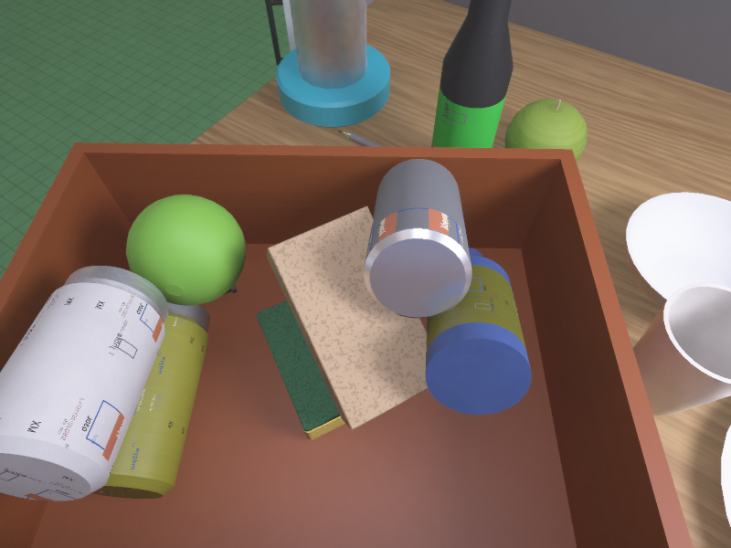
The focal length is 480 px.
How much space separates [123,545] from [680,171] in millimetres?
631

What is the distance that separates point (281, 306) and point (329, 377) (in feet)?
0.36

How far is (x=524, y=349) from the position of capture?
0.28 m

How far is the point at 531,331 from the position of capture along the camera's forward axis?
0.42 metres

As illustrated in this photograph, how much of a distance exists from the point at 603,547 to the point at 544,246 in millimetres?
222

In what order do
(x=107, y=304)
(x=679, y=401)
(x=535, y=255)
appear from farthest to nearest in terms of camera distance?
1. (x=535, y=255)
2. (x=679, y=401)
3. (x=107, y=304)

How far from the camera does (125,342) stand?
0.28 m

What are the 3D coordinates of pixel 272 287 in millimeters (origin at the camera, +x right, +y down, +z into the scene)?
(-87, 12, 446)

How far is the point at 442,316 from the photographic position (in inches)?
11.95

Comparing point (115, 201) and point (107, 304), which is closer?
point (107, 304)

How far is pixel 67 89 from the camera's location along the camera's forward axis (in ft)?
5.91

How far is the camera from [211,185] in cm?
40.7

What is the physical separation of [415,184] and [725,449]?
0.30 metres

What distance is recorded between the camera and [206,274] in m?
0.33

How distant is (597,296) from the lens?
30.4cm

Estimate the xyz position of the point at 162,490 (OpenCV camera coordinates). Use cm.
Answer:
(-13.6, 14.4, 31.8)

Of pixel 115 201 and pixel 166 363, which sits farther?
pixel 115 201

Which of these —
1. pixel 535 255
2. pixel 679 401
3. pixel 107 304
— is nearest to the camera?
pixel 107 304

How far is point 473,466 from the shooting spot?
0.36 meters

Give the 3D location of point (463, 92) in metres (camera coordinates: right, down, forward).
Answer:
(0.083, -0.154, 0.404)

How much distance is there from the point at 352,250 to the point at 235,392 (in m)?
0.16

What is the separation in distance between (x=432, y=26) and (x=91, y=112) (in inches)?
59.73

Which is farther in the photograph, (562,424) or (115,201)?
(115,201)
